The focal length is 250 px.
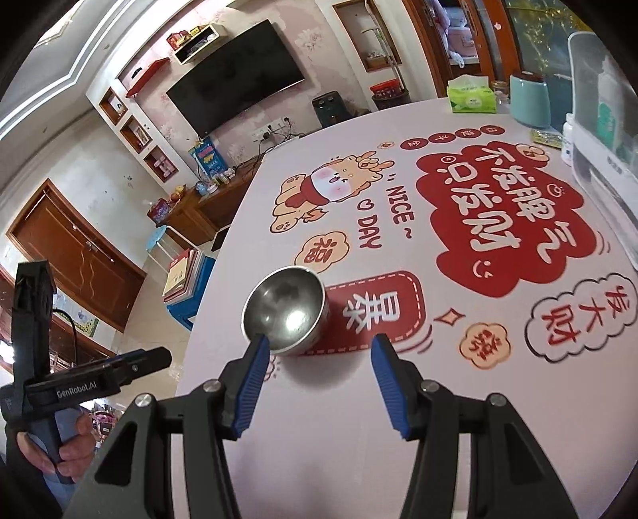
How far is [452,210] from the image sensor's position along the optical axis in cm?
31.4

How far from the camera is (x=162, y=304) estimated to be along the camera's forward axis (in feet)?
6.923

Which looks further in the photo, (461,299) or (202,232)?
(202,232)

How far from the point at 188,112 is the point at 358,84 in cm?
149.0

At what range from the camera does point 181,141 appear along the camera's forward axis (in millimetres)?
1858

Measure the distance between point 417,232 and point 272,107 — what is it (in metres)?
1.978

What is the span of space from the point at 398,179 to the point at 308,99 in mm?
1748

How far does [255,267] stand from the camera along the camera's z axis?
0.435 meters

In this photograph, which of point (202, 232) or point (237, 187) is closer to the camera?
point (237, 187)

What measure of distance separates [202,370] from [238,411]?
341 mm

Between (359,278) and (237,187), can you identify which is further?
(237,187)

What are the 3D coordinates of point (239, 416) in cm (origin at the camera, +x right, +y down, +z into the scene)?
(-2.8, 4.9, 7.1)

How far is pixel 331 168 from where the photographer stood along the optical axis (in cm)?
52.4

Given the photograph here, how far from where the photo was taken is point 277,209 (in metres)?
0.519

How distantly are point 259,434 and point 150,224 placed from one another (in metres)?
3.742

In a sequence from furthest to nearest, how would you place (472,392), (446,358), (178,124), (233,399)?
(178,124) > (446,358) > (472,392) > (233,399)

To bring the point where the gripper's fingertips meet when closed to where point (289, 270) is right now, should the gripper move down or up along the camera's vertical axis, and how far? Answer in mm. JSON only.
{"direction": "up", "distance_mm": 42}

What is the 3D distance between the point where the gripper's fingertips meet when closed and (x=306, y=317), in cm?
15.9

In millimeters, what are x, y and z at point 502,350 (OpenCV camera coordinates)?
(185, 76, 189)

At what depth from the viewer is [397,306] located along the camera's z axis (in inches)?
10.79

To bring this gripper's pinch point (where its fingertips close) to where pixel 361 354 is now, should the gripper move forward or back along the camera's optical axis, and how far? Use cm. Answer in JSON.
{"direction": "forward", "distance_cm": 13.1}

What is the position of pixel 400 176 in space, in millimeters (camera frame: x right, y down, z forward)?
(149, -183, 408)

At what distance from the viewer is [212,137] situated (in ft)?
6.192

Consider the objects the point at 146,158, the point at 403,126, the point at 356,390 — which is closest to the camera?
the point at 356,390

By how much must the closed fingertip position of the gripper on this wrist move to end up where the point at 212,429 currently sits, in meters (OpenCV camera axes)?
(-0.034, 0.010, -0.072)

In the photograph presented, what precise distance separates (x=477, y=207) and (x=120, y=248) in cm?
366.6

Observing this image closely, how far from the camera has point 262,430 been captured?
25.0cm
